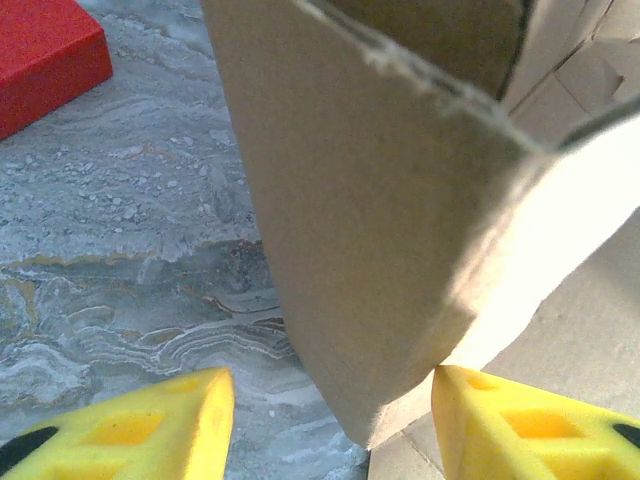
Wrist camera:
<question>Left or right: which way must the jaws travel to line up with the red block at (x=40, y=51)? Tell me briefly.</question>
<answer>Pretty sure it's left.</answer>
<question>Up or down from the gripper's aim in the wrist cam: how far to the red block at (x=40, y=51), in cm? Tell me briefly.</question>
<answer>Shift 7.3 cm up to line up.</answer>
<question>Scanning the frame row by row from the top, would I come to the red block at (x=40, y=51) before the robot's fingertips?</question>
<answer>Yes.</answer>
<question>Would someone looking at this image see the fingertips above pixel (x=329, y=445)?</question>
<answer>Yes.</answer>
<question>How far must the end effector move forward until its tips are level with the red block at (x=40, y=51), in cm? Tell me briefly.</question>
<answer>Close to 9.5 cm.</answer>
